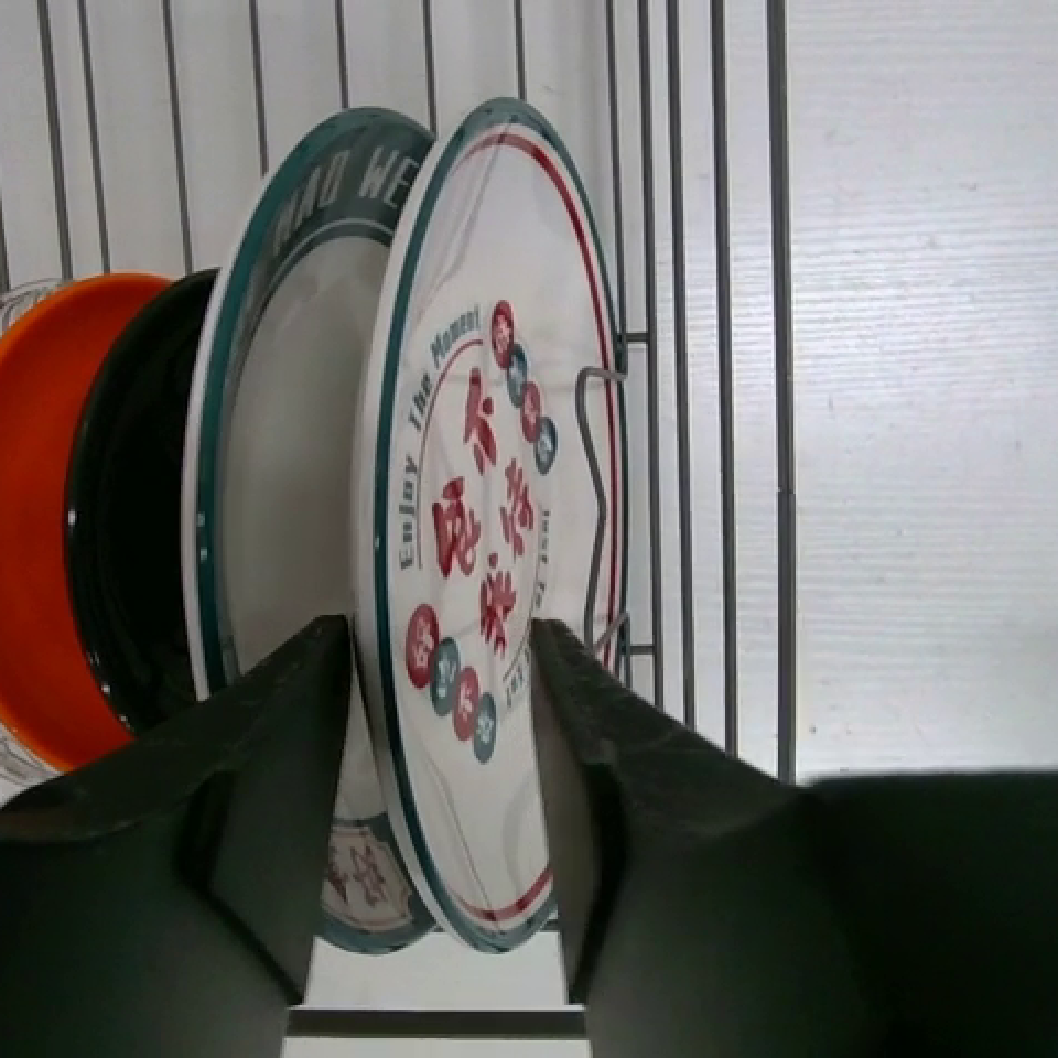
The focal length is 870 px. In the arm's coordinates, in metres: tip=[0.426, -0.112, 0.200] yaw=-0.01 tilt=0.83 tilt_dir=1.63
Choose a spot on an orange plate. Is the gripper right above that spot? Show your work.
Orange plate: pixel (9, 521)
Spot straight below the gripper: (440, 624)
Offset right in the picture ≈ -0.108 m
Offset up in the picture ≈ 0.018 m
Picture right, in the arm's axes = (cos(yaw), sin(yaw)) = (cos(-0.01), sin(-0.01)) = (1.000, -0.010)
Picture up, in the arm's axes = (-sin(yaw), cos(yaw)) = (0.010, 1.000)
Move = offset right × picture right + offset up × picture up = -0.108 × (1.000, -0.010) + 0.018 × (0.010, 1.000) = (-0.108, 0.019) m
Target = tip + move = (0.426, -0.112) + (-0.108, 0.019) = (0.318, -0.093) m
Length of the move = √((-0.108)² + 0.019²) = 0.110 m
Lined up (within 0.02 m)? 0.110 ≥ 0.02, so no
